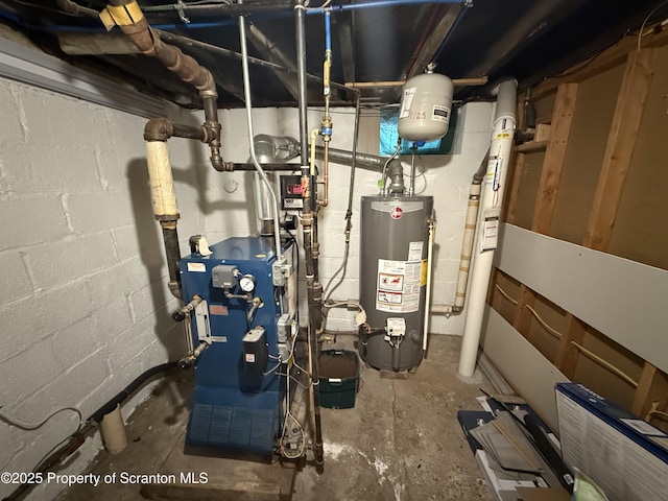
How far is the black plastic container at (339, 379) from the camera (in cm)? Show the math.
Edge pixels: (339, 349), (339, 409)
Actual size ≈ 37.6 cm
Size in the image = 409 − 349 = 60 px
Focal length ≈ 260 px
Distance = focal length × actual size ÷ size in the image = 260 × 37.6 ÷ 60 = 162.9 cm
